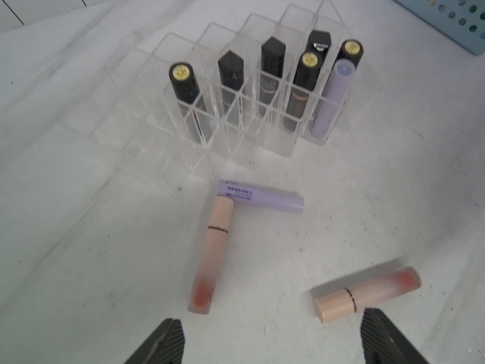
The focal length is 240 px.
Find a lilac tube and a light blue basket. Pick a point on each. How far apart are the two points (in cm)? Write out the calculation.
Lilac tube: at (244, 193), depth: about 22.2 cm
Light blue basket: at (476, 15), depth: about 27.4 cm
Difference in the image plane: about 32.2 cm
Depth difference = 27.4 - 22.2 = 5.2 cm
Straight-line distance = sqrt(difference in the image plane^2 + depth difference^2) = sqrt(32.2^2 + 5.2^2) = 32.6 cm
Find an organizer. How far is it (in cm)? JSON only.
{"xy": [132, 117], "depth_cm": 24.9}
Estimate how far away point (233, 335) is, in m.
0.20
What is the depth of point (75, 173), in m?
0.23
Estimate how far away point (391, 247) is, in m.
0.22
